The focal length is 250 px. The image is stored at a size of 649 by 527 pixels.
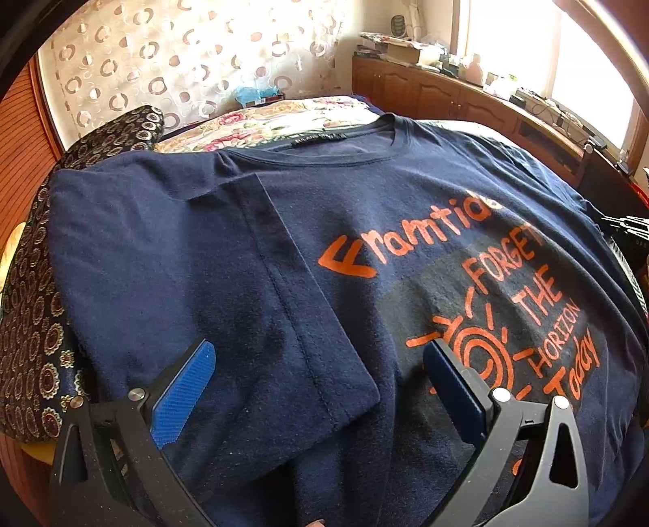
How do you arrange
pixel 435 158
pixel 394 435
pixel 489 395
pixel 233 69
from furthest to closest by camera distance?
pixel 233 69 > pixel 435 158 > pixel 394 435 > pixel 489 395

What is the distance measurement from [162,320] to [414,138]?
298 millimetres

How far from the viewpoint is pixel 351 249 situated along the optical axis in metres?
0.145

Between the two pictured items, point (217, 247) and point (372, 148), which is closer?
point (217, 247)

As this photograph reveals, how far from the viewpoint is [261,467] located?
6.7 cm

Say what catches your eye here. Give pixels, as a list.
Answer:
- dark patterned cushion (37, 324)

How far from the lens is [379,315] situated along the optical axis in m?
0.118

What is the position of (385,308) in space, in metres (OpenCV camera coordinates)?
(0.033, 0.018, 0.122)

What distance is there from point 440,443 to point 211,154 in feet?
0.862

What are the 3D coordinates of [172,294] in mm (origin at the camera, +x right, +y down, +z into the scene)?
(-78, 12, 118)

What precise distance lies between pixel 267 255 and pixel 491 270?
145 mm

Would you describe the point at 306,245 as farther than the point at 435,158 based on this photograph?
No

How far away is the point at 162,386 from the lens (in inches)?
2.67

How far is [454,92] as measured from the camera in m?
0.986

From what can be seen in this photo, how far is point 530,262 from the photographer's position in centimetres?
14.0

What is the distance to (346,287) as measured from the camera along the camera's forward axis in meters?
0.129

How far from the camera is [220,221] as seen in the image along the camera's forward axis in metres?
0.161

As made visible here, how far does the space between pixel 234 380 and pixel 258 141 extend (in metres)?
0.935
